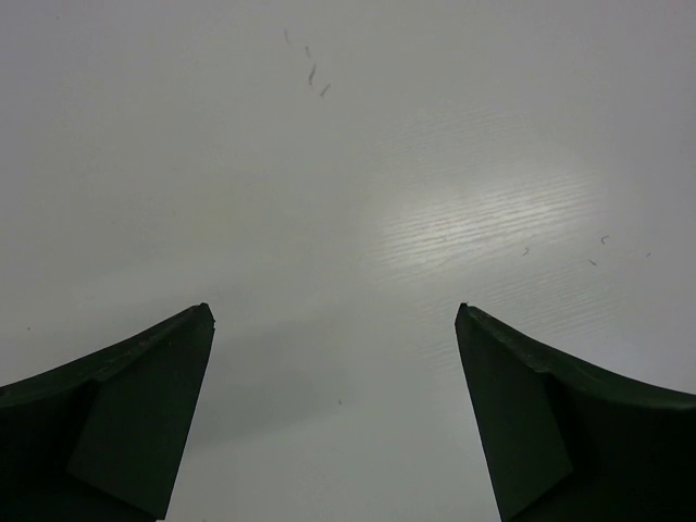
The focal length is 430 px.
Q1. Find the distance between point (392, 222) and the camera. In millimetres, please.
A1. Its depth is about 357 millimetres.

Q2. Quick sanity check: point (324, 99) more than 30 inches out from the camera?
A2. No.

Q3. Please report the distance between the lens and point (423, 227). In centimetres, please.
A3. Around 35.8 centimetres.

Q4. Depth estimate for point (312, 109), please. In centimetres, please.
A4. The depth is 35.6 centimetres.

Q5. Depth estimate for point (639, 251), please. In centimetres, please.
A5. Around 36.6 centimetres.

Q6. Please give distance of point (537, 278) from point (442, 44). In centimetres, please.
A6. It's about 21.7 centimetres.

